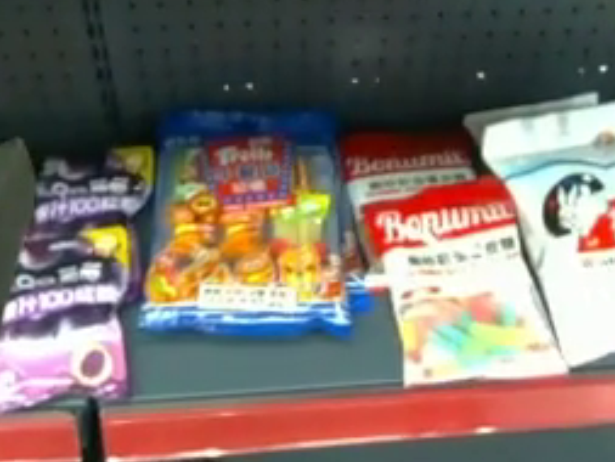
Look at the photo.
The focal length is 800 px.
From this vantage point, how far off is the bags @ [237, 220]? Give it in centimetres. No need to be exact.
66cm
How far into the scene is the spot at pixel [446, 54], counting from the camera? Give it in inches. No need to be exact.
29in
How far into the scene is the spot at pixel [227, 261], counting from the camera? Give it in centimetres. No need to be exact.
63cm
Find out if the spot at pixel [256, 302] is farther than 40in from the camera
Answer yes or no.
no
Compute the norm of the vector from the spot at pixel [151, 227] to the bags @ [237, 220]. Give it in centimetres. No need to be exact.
7cm
